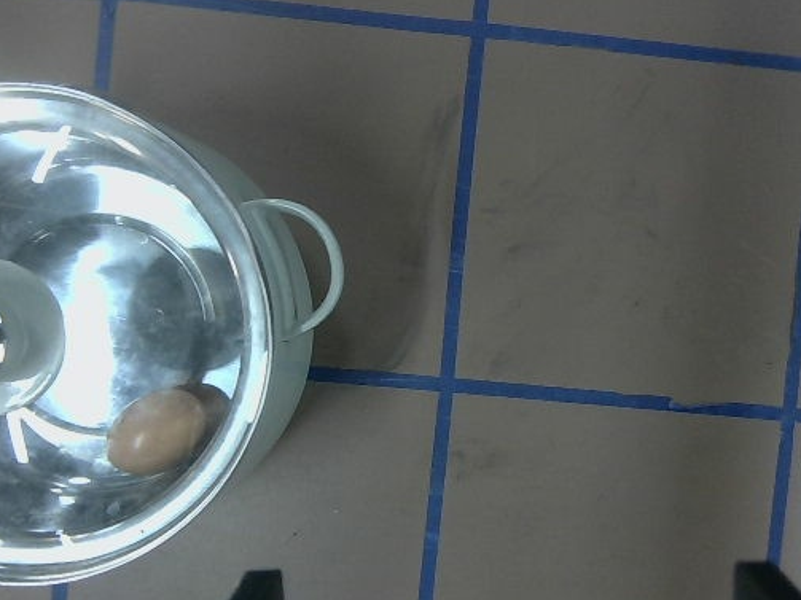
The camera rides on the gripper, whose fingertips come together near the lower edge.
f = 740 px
I want to touch the lid at (56, 183). How should I move, in my own frame (inches)?
Answer:
Left 9.1 inches / up 4.2 inches / forward 10.4 inches.
In a straight line, how far is the egg at (160, 430) from the fingertips (inches)?
Answer:
11.7 inches.
